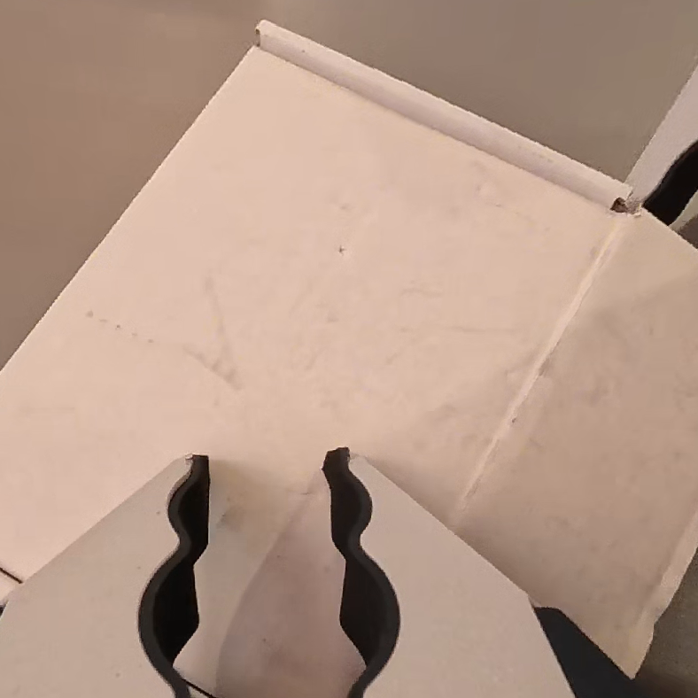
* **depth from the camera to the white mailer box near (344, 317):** 16.9 centimetres
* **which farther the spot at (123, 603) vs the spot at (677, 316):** the spot at (677, 316)
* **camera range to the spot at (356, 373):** 16.3 centimetres
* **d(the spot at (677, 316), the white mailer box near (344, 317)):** 7.7 centimetres
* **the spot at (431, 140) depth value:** 19.5 centimetres
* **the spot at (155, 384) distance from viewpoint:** 15.7 centimetres
